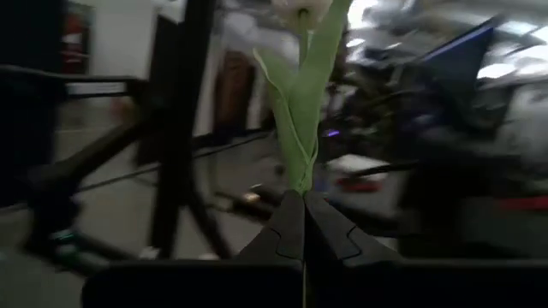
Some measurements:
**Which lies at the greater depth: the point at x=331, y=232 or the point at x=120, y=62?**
the point at x=120, y=62

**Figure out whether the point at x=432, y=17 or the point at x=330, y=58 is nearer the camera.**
the point at x=330, y=58

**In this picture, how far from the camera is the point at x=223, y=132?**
roughly 162.8 in

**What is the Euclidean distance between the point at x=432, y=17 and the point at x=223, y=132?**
roughly 130.2 in

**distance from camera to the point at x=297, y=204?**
roughly 3.5 in

